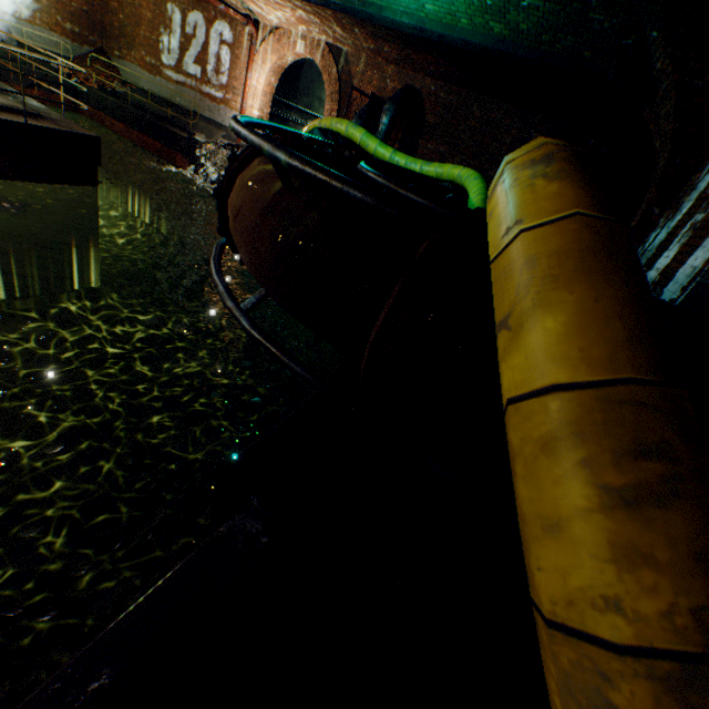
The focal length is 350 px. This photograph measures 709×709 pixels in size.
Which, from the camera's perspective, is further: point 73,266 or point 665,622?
point 73,266

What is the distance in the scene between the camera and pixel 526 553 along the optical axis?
2.97ft

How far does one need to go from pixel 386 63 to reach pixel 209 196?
7.94 meters

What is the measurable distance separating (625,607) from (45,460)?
979 centimetres

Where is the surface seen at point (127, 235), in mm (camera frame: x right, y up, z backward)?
(-10200, 5362, -15961)

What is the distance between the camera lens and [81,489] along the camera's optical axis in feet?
23.4

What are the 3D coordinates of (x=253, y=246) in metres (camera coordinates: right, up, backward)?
(-0.67, 0.72, -2.36)

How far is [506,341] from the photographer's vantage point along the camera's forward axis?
1016mm

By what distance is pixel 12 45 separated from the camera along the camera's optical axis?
49.5 feet

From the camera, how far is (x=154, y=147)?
14828 millimetres

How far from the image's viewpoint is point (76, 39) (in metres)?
16.7

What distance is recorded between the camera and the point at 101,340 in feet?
33.8

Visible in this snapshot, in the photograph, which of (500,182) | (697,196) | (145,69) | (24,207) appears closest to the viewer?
(500,182)

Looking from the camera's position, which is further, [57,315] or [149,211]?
[149,211]

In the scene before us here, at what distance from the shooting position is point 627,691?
64 centimetres

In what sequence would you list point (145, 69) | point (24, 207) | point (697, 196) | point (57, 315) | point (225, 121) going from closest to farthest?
point (697, 196) → point (24, 207) → point (57, 315) → point (225, 121) → point (145, 69)

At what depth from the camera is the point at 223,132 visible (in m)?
15.3

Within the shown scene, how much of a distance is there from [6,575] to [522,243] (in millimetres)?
8589

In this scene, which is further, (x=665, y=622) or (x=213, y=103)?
(x=213, y=103)

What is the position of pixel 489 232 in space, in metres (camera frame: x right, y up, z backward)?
(0.49, 0.44, -1.29)

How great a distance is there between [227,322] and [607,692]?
13.8 metres

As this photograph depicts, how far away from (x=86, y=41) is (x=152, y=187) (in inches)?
345

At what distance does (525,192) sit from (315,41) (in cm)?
1545
